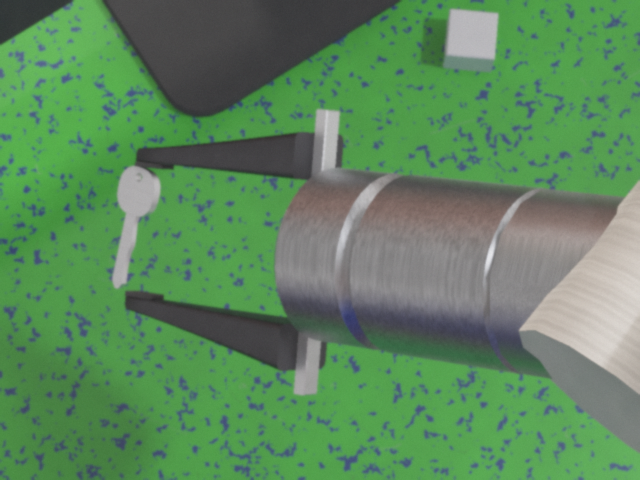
Prompt: Please verify whether the lens is less than 1 metre from the block at x=470, y=40.
Response: No

Prompt: Which one is closer to the lens, point x=372, y=215 or point x=165, y=33, in this image?
Response: Should be point x=372, y=215.

Prompt: Estimate the true distance between the block at x=470, y=40 and point x=136, y=407. A rough figure will do.
Response: 0.3 metres

Prompt: Depth to the key at x=135, y=206, please. A rough figure will do.
Response: It's 1.0 metres away.

Prompt: How far is the key at x=135, y=206 away from point x=244, y=6? A rough figure will do.
Response: I get 0.4 metres.

